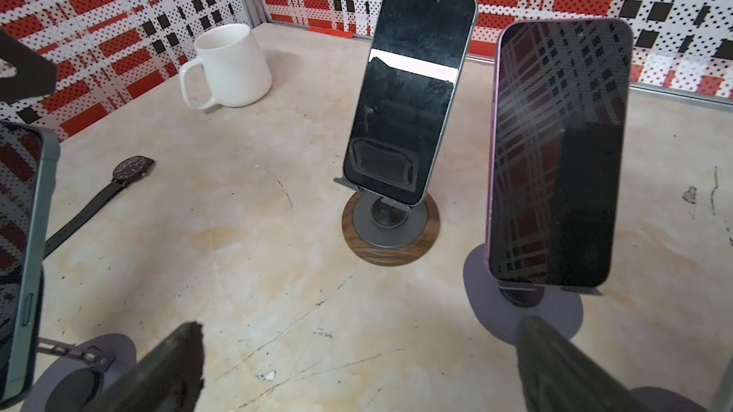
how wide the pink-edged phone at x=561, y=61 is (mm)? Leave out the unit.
72
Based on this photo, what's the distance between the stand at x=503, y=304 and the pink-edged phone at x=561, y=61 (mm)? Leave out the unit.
169
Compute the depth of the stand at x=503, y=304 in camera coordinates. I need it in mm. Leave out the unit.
250
